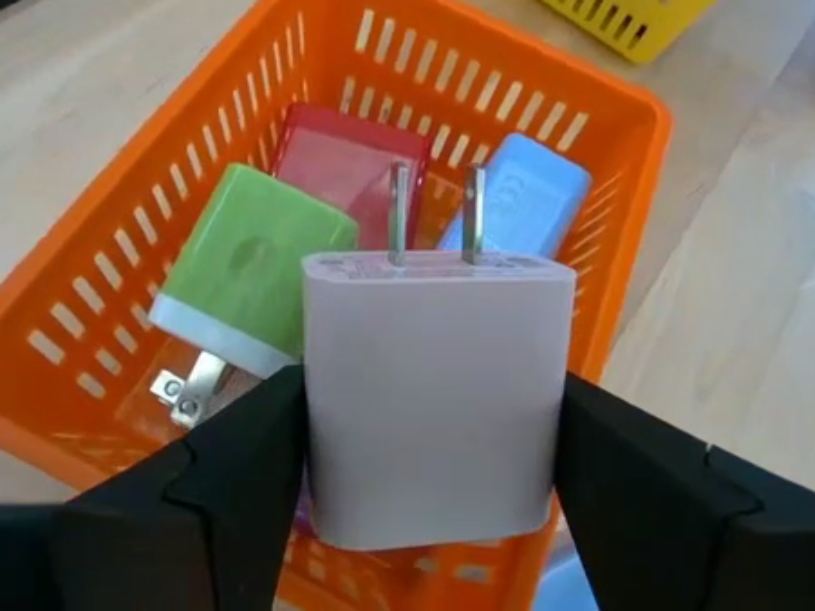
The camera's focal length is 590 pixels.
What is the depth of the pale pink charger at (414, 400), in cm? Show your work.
Physical size ≈ 3.7 cm
Edge pixels: (308, 400), (561, 400)
Size in the image = 561 - 308 = 253 px
Depth = focal length · physical size / size in the image = 590 · 3.7 / 253 = 8.6 cm
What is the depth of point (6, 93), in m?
0.19
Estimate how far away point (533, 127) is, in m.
0.18
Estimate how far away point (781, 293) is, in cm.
21.4
